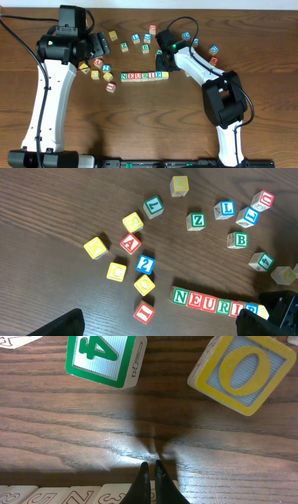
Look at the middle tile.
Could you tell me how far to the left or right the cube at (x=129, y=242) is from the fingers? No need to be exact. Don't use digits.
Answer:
left: five centimetres
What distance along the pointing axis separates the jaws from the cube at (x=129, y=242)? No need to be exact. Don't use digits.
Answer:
twenty-three centimetres
